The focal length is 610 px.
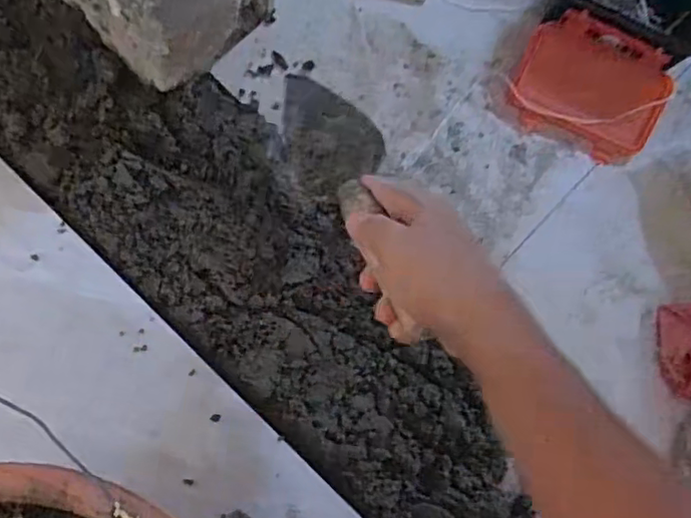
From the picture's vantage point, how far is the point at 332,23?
0.64 m

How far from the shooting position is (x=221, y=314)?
1.717 ft

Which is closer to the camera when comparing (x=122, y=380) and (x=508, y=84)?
(x=122, y=380)

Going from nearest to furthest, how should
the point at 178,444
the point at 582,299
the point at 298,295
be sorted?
1. the point at 178,444
2. the point at 298,295
3. the point at 582,299

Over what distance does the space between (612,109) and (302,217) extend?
1.074 feet

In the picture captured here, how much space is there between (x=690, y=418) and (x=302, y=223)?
398 mm

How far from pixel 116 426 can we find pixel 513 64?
0.51 meters

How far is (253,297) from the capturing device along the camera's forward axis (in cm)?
53.1

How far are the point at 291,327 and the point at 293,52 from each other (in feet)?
0.89

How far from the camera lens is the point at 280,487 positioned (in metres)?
0.49

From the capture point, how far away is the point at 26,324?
487 mm

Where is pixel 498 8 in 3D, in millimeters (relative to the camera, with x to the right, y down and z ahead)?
(148, -244, 669)

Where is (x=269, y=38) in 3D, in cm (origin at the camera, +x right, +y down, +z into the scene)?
(-7.6, -20.7, 61.7)

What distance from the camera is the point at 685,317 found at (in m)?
0.61

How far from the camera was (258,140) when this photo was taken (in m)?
0.57

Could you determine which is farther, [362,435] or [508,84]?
[508,84]

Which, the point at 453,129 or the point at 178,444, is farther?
the point at 453,129

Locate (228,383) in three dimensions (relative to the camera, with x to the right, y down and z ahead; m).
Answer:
(-0.101, 0.107, 0.510)

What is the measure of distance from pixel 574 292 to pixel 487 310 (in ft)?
0.98

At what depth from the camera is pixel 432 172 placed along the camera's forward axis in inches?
24.18

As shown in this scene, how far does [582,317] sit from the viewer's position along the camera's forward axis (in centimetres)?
60.5

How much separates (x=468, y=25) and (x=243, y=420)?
44.7 centimetres

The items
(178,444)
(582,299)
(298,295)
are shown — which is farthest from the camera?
(582,299)
